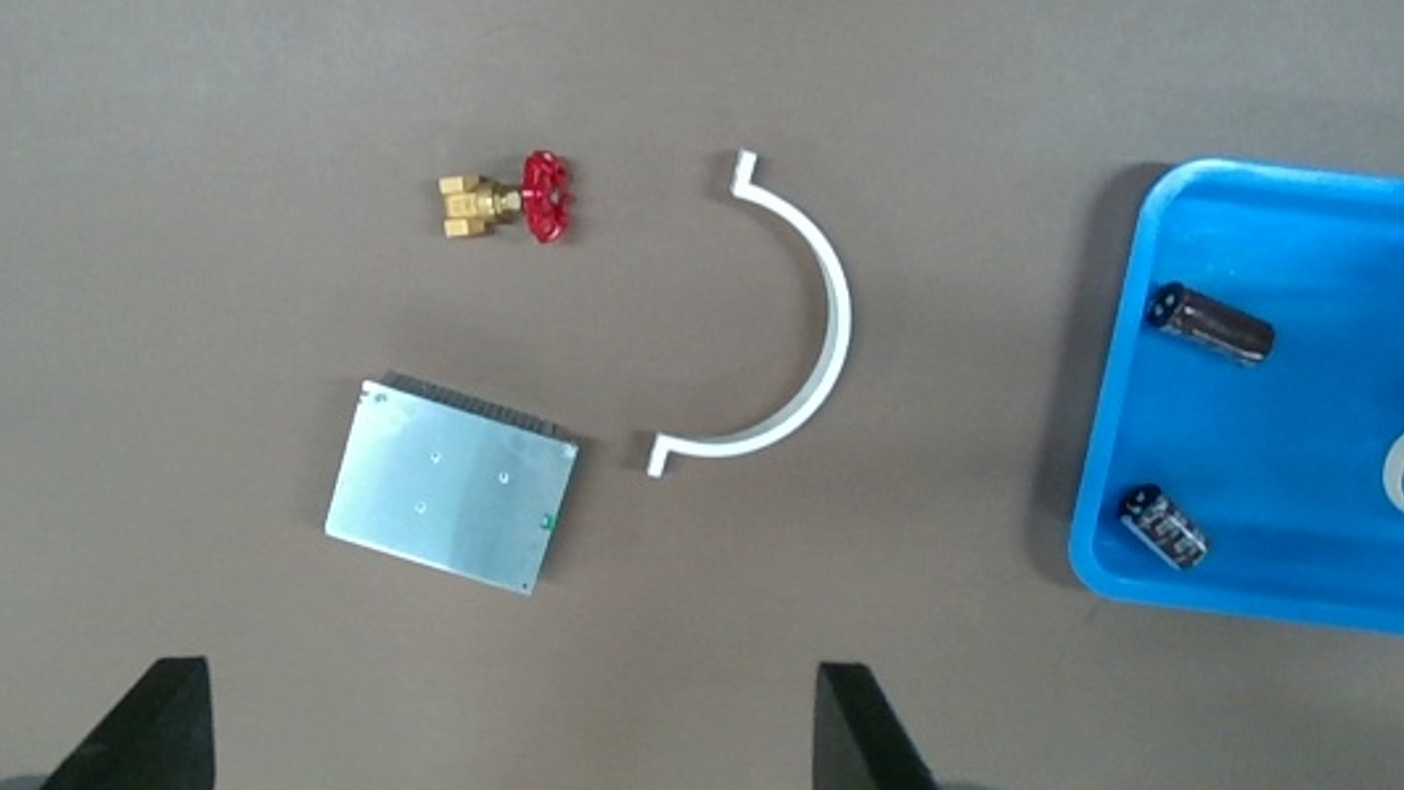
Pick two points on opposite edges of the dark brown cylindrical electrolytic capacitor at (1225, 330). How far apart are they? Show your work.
Actual span ≈ 6.9 cm
Edge pixels: (1154, 299), (1270, 351)
Span in pixels = √((1270 − 1154)² + (351 − 299)²) = 127 px
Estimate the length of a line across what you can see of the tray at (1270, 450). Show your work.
Actual span ≈ 26.0 cm
Edge pixels: (1239, 612), (1289, 171)
Span in pixels = √((1289 − 1239)² + (612 − 171)²) = 444 px
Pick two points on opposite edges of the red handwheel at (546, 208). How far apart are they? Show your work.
Actual span ≈ 5.0 cm
Edge pixels: (546, 151), (546, 241)
Span in pixels = 241 − 151 = 90 px
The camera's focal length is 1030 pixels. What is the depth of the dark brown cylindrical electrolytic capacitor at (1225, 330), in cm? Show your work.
Distance from the camera = focal length × actual span / span in pixels = 1030 × 6.9 / 127 = 56.0 cm
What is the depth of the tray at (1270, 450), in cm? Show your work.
Distance from the camera = focal length × actual span / span in pixels = 1030 × 26.0 / 444 = 60.3 cm
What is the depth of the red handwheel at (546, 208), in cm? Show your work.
Distance from the camera = focal length × actual span / span in pixels = 1030 × 5.0 / 90 = 57.2 cm
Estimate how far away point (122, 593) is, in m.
0.66
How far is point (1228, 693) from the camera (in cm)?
64.9
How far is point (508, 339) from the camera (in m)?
0.62
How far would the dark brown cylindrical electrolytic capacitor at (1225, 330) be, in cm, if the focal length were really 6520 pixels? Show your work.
Distance from the camera = focal length × actual span / span in pixels = 6520 × 6.9 / 127 = 354.2 cm
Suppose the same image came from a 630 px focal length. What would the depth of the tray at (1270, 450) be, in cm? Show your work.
Distance from the camera = focal length × actual span / span in pixels = 630 × 26.0 / 444 = 36.9 cm
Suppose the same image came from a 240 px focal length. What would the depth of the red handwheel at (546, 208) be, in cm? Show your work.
Distance from the camera = focal length × actual span / span in pixels = 240 × 5.0 / 90 = 13.3 cm
